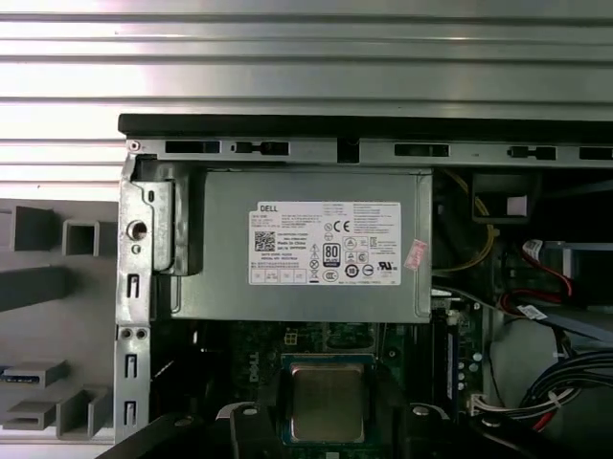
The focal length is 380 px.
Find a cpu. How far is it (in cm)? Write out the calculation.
Pixel: (328, 403)
Edges: (292, 404), (363, 404)
Size in pixels = 363 - 292 = 71 px
Real size ≈ 2.8 cm
Depth = focal length * real size / size in pixels = 380 * 2.8 / 71 = 15.0 cm
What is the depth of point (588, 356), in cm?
27.0
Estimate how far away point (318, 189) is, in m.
0.20
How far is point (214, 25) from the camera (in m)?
0.35
